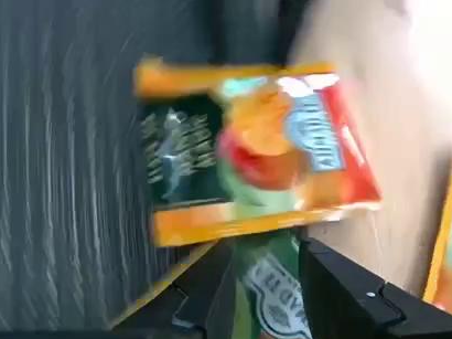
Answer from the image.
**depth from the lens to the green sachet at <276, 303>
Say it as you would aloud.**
Four inches

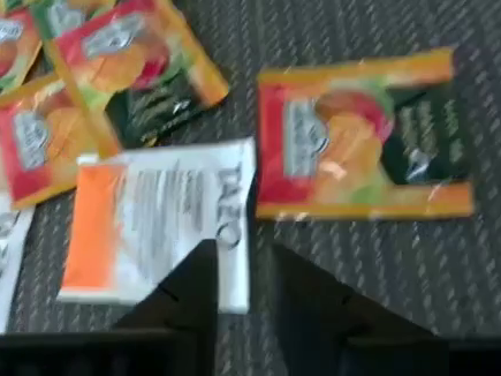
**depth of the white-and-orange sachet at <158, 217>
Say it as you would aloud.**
Six inches

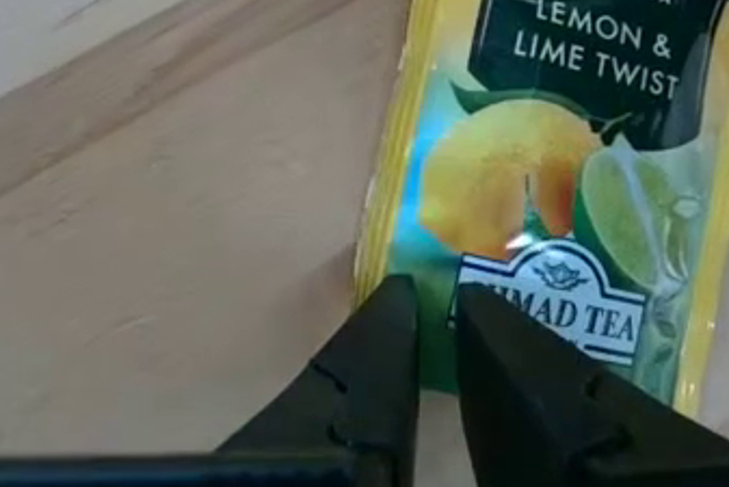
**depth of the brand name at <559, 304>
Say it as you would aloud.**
Four inches

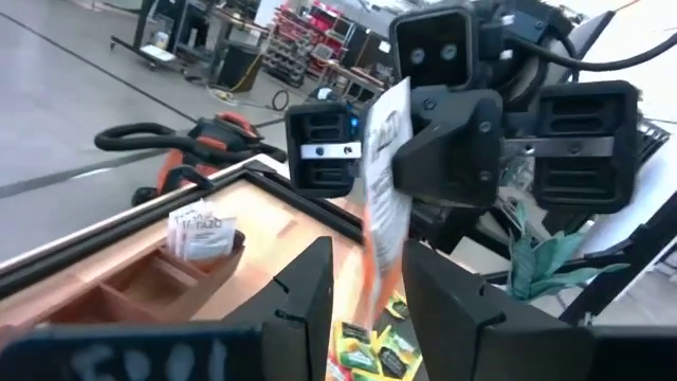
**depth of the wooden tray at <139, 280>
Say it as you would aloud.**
Fifteen inches

